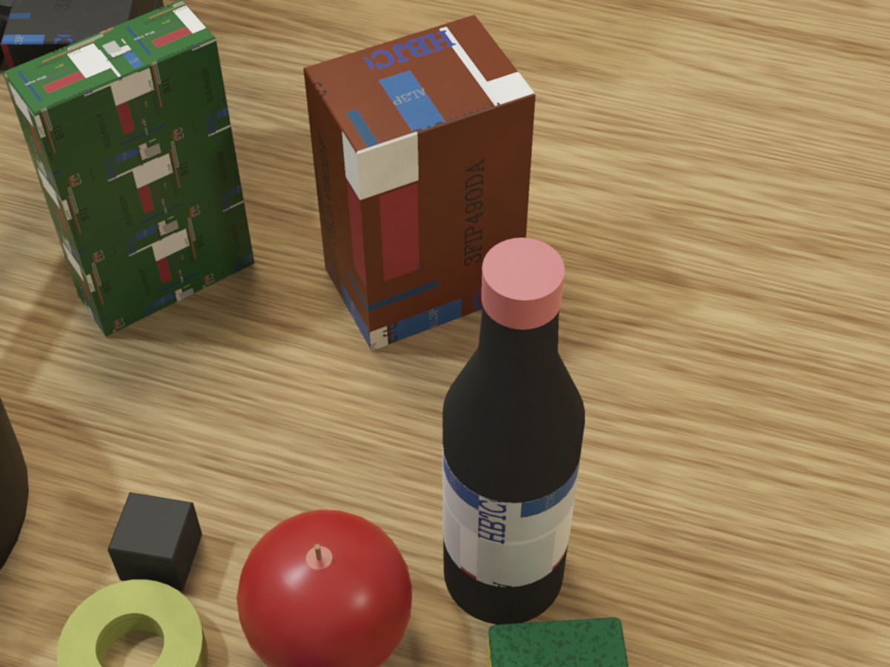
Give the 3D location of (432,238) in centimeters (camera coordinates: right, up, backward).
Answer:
(-0.6, 5.0, -71.3)

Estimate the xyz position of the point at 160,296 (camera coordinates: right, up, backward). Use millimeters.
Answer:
(-162, 21, -773)

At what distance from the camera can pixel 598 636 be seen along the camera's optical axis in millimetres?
615

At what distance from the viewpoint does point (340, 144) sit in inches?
26.16

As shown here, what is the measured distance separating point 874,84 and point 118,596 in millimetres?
583

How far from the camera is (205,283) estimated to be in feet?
2.587

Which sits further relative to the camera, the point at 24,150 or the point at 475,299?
the point at 24,150

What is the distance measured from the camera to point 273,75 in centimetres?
90.6

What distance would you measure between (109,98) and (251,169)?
0.201 meters

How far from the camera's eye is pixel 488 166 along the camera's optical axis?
690 millimetres

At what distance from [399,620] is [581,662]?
0.275 ft

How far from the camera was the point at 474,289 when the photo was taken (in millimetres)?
763

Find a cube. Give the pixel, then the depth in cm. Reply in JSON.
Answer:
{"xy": [156, 540], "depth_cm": 65.3}

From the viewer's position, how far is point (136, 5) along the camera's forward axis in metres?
0.717

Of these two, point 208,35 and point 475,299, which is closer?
point 208,35

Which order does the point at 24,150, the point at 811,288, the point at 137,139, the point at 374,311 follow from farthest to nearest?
the point at 24,150, the point at 811,288, the point at 374,311, the point at 137,139

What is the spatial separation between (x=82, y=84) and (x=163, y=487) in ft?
0.689

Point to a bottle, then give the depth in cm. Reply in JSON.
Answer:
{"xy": [512, 445], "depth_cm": 54.4}

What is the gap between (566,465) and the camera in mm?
564
